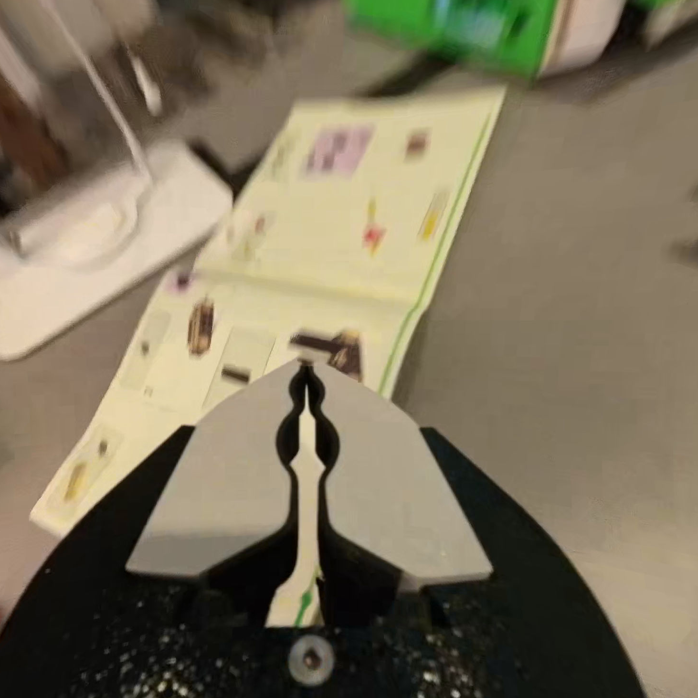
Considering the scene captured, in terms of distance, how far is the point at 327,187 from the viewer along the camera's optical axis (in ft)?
1.027

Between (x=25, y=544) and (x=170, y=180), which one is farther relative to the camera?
(x=170, y=180)

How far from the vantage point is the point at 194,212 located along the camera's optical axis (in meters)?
0.327

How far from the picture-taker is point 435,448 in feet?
0.297

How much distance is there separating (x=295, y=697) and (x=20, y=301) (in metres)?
0.385

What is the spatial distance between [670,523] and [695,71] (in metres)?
0.309

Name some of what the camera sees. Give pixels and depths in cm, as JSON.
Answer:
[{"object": "green set box", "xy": [483, 3], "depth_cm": 33.9}, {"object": "open instruction booklet", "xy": [324, 251], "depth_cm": 27.3}]

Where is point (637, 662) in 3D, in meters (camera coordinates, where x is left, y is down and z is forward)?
(-0.099, 0.110, 0.134)

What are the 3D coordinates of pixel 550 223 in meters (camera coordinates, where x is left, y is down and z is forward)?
(-0.118, -0.072, 0.257)

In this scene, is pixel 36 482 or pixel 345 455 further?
pixel 36 482

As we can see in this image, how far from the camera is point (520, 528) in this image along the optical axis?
0.237 feet

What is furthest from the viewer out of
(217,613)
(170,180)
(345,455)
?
(170,180)

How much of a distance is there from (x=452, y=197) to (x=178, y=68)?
2.762 m

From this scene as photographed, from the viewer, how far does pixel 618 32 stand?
353mm

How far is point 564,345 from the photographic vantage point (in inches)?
8.25

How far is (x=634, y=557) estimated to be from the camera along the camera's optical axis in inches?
6.02

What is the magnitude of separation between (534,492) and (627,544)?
0.035 meters

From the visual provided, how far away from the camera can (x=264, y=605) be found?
153mm
